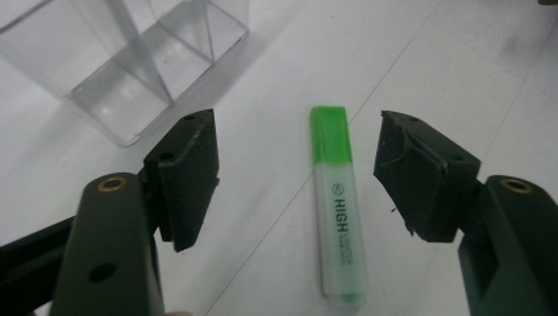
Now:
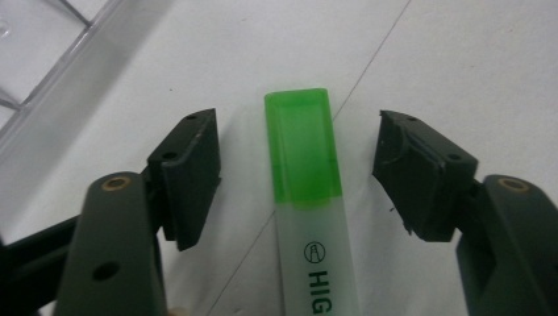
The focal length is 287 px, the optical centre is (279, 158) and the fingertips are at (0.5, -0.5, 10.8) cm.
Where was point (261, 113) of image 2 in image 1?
[305, 119]
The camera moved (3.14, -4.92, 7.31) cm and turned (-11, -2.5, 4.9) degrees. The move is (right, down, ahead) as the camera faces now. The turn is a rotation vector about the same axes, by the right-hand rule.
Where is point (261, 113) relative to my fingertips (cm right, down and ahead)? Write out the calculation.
In image 1: (305, 119)
Lens distortion: small
With the camera's turn undone = (305, 119) rotated by (11, 2.5, -4.9) degrees = (313, 58)
Shift in y = 58 - 113 = -55 px
Pixels from centre = 58 - 158 = -100 px
Depth = (focal length · move down - pixels from centre · move ahead) / shift = (287 · (-4.92) - (-100) · 7.31) / (-55) = (-1412.04 - (-731)) / (-55) = -681.04 / (-55) = 12.4 cm
Right of the camera = (x - centre x) · depth / focal length = (261 - 279) · 12.4 / 287 = -0.8 cm
Down from the camera = (y - centre y) · depth / focal length = (113 - 158) · 12.4 / 287 = -1.9 cm
Offset = (right, down, depth) - fingertips = (-0.8, -1.9, 12.4) - (0.5, -0.5, 10.8) = (-1.3, -1.4, 1.6) cm
Between the fingers? no
